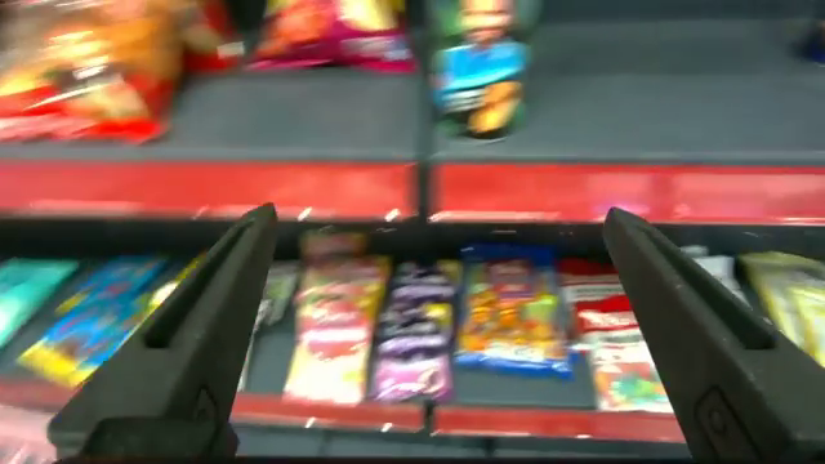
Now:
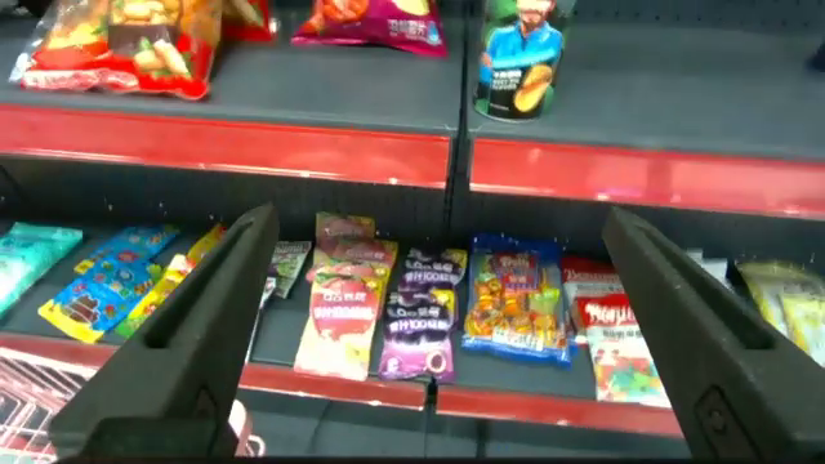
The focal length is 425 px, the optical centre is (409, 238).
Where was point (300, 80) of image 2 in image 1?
[262, 110]
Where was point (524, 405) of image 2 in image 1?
[525, 419]
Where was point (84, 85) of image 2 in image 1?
[35, 132]
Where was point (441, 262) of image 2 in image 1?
[434, 274]
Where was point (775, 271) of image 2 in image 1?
[780, 258]
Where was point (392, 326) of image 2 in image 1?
[385, 345]
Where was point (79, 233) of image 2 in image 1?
[72, 265]
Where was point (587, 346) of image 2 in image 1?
[587, 353]
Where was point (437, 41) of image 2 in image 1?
[403, 56]
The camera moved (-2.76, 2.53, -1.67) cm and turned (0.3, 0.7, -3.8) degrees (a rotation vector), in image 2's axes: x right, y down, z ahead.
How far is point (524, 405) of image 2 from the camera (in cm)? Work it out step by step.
In image 1: (525, 419)
Lens distortion: small
With the camera's turn undone = (525, 419) rotated by (-0.3, -0.7, 3.8) degrees = (507, 428)
Shift in y = 428 - 405 = 23 px
Pixels from centre = 428 - 238 = 190 px
Depth = (focal length × move down - pixels from centre × move ahead) / shift = (425 × 2.53 - 190 × (-1.67)) / 23 = (1075.25 - (-317.3)) / 23 = 1392.55 / 23 = 60.5 cm
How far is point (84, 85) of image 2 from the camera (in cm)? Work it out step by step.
In image 1: (35, 132)
Lens distortion: small
With the camera's turn undone = (35, 132) rotated by (-0.3, -0.7, 3.8) degrees = (34, 108)
Shift in x = 34 - 84 = -50 px
Pixels from centre = 34 - 409 = -375 px
Depth = (focal length × move right - pixels from centre × move ahead) / shift = (425 × (-2.76) - (-375) × (-1.67)) / (-50) = (-1173 - 626.25) / (-50) = -1799.25 / (-50) = 36.0 cm
